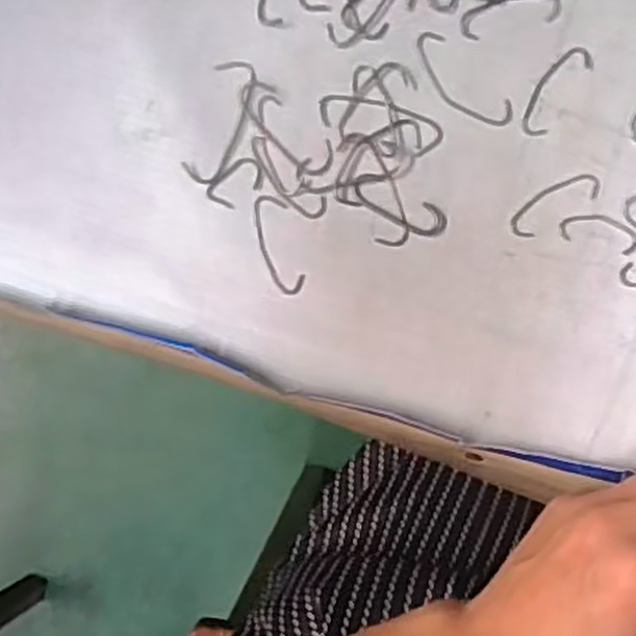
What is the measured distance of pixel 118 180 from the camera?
1.144ft

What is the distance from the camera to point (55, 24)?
0.351m

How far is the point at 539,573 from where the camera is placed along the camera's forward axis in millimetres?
272

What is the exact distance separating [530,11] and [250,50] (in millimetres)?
114

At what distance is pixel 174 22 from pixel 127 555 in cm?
97.8

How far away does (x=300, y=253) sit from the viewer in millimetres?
339

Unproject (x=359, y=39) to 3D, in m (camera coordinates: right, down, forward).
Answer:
(0.019, -0.110, 0.340)

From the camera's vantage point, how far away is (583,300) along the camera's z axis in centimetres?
32.4

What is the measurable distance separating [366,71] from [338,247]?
0.071 meters

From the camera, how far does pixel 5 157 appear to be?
0.351 meters

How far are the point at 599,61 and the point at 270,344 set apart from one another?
175mm

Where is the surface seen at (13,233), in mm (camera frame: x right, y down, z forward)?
(-118, -31, 348)

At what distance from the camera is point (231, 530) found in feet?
3.867

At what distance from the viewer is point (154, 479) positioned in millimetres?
1194

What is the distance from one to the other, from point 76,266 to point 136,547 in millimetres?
922

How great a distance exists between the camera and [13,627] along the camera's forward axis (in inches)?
45.40

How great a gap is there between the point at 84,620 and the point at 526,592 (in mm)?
1035

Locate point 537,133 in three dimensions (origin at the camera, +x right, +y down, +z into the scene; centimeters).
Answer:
(9.0, -7.4, 33.0)
